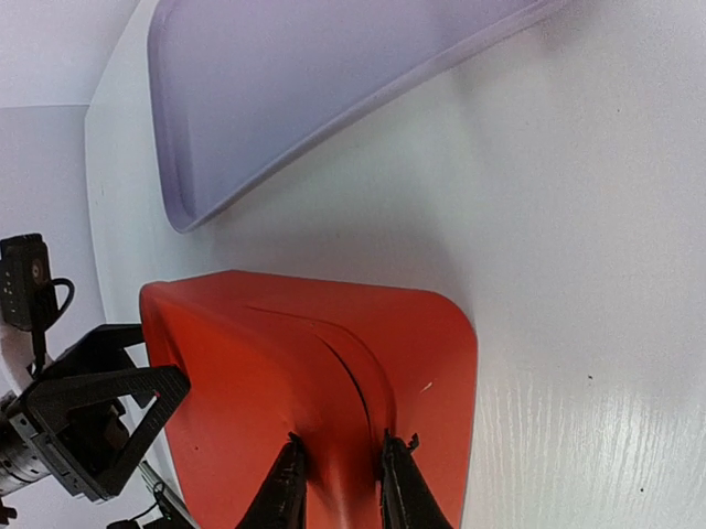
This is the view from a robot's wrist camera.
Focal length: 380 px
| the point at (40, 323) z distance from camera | 16.7 cm |
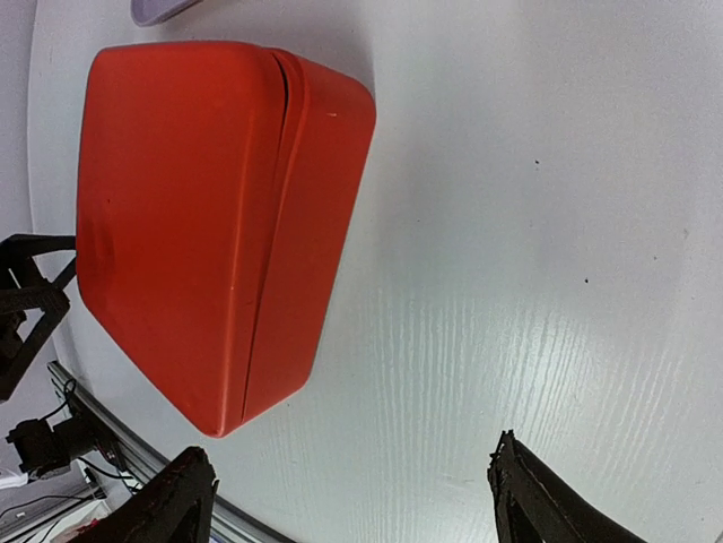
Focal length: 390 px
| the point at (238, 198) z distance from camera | 12.6 cm |
